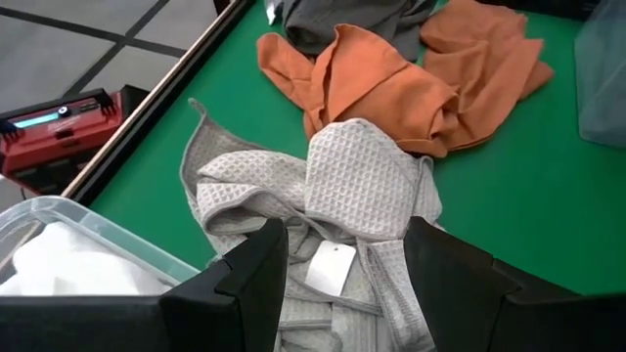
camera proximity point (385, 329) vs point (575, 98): Point (385, 329)
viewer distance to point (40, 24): 201.3 centimeters
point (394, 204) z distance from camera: 30.6 centimeters
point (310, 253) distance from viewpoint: 30.7 centimeters
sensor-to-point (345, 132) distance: 31.8 centimeters
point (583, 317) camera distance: 4.2 centimeters
